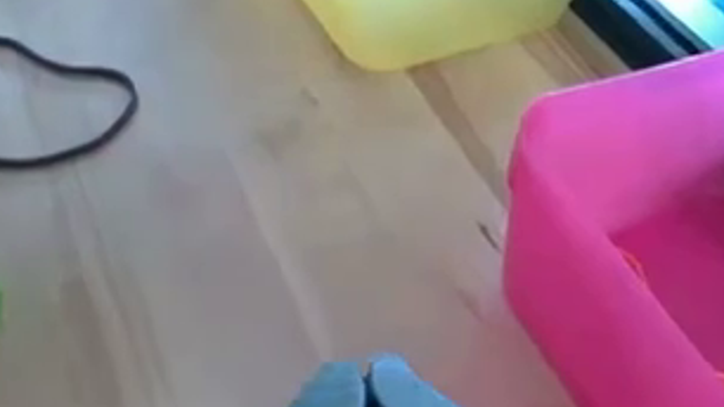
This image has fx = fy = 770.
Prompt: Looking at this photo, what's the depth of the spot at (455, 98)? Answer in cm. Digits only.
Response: 33

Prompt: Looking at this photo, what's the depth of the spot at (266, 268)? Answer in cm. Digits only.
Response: 26

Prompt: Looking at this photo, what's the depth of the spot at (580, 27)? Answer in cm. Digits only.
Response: 37

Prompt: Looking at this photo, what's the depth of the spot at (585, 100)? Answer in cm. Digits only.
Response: 23

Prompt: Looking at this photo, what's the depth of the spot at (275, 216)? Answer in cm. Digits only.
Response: 28

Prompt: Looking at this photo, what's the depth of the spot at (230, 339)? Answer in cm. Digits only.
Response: 24

